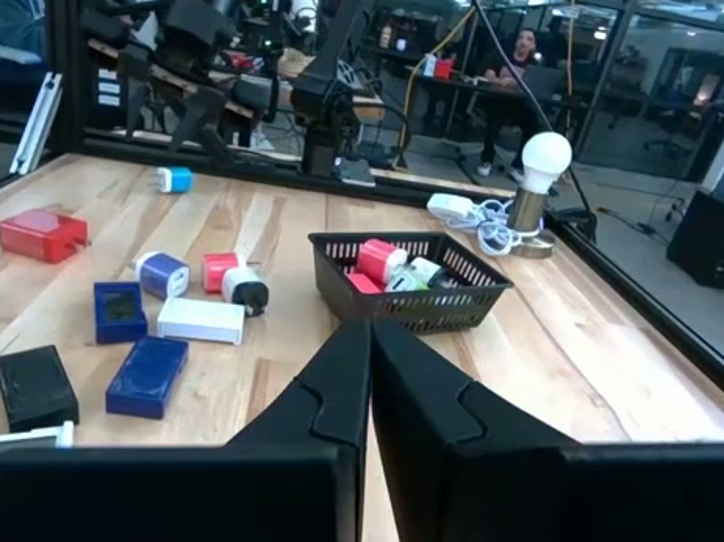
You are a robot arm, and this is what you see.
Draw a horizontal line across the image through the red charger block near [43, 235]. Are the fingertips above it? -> Nope.
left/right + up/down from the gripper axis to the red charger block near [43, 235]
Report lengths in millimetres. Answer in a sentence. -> The sideways and vertical offset from the gripper's axis to the red charger block near [43, 235] is 261 millimetres left and 76 millimetres down.
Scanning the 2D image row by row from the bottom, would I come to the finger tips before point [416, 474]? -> Nope.
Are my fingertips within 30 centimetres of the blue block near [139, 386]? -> yep
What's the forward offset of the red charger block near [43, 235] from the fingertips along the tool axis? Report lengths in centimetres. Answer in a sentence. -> The along-axis distance from the fingertips to the red charger block near [43, 235] works out to 32.1 centimetres.
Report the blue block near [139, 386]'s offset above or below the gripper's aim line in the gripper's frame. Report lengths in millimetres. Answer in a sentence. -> The TCP, moving up or down in the tool frame to center on the blue block near [139, 386], needs to go 122 millimetres down.
